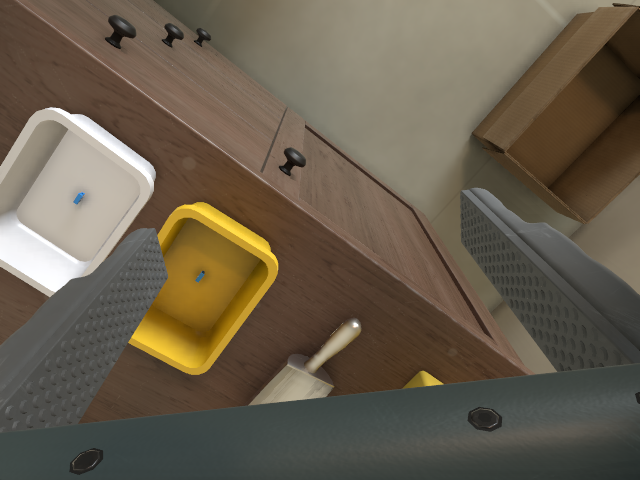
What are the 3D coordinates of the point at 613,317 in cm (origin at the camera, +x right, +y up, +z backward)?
(6.4, -1.7, -10.5)

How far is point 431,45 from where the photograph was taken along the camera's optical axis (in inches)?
47.58

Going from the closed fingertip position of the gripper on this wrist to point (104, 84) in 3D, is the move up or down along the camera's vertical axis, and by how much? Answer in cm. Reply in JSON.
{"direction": "up", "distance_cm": 15.0}

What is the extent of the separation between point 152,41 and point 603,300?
2.567 feet

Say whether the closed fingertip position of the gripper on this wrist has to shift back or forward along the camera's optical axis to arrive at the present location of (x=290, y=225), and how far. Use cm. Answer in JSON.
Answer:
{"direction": "forward", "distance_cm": 32.2}

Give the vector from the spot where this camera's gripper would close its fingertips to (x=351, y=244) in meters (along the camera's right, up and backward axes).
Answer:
(0.040, -0.007, -0.333)

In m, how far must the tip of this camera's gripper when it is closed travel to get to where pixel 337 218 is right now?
0.469

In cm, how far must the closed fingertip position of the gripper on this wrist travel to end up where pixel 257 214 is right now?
32.4

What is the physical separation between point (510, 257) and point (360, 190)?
0.836 meters

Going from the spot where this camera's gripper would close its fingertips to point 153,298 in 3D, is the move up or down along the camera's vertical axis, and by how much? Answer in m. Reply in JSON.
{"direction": "down", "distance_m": 0.026}

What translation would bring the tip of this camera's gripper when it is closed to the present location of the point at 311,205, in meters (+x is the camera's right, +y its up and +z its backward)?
(-0.007, 0.043, -0.430)

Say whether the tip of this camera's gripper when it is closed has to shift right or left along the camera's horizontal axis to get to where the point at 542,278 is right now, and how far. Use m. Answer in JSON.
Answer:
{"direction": "right", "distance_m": 0.063}

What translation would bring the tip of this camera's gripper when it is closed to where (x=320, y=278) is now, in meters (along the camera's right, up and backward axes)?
(0.005, -0.046, -0.347)

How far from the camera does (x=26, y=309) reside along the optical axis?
565 millimetres

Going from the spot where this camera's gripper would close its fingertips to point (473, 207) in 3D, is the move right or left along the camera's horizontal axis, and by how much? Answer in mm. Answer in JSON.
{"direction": "right", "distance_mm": 63}

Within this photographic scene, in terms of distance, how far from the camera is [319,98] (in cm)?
125.2

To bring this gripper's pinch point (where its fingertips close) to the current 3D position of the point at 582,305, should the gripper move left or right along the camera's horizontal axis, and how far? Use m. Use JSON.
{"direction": "right", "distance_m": 0.065}

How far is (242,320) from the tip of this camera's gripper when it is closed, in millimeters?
319

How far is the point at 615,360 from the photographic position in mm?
97

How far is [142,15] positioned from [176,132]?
0.503 meters
